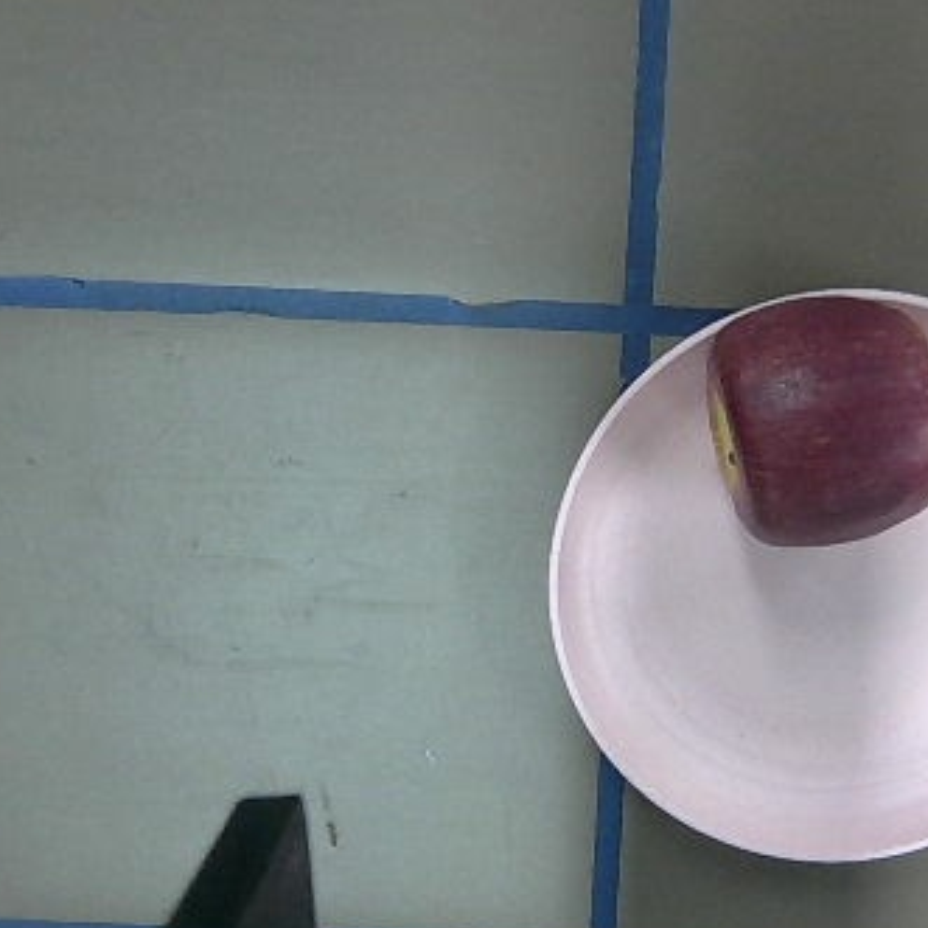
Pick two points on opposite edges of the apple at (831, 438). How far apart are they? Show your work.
Physical span ≈ 7.4 cm
Edge pixels: (803, 299), (852, 540)
Apparent span = √((852 − 803)² + (540 − 299)²) = 246 px
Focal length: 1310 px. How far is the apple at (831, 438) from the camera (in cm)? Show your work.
Depth = focal length × physical span / apparent span = 1310 × 7.4 / 246 = 39.4 cm
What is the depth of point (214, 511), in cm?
46.1
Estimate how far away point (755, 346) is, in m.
0.388
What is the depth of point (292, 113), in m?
0.433
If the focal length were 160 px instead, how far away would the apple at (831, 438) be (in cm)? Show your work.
Depth = focal length × physical span / apparent span = 160 × 7.4 / 246 = 4.8 cm
